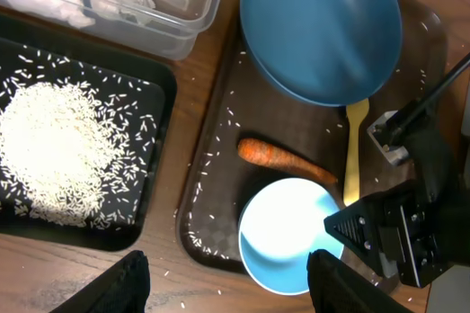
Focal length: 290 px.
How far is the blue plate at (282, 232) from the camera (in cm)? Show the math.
Physical size ≈ 12.4 cm
Edge pixels: (249, 275), (329, 195)
Size in pixels = √((329 − 249)² + (275 − 195)²) = 113 px
Depth = focal length × physical size ÷ size in pixels = 290 × 12.4 ÷ 113 = 31.8 cm
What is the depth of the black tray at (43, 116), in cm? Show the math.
Physical size ≈ 20.2 cm
Edge pixels: (24, 235), (58, 31)
Size in pixels = √((58 − 24)² + (235 − 31)²) = 207 px
Depth = focal length × physical size ÷ size in pixels = 290 × 20.2 ÷ 207 = 28.3 cm
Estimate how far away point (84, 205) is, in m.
0.299
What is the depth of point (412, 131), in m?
0.218
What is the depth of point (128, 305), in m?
0.078
